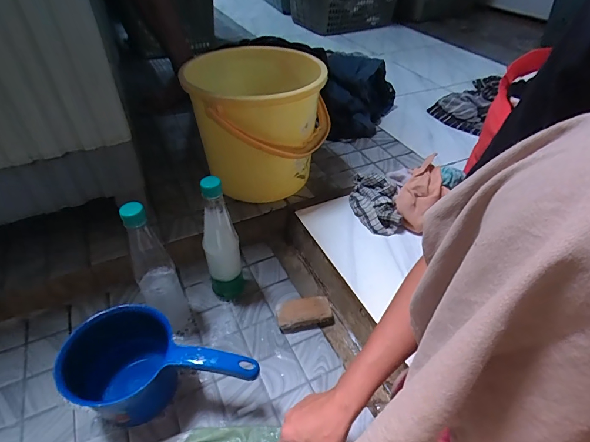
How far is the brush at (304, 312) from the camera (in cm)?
62.5
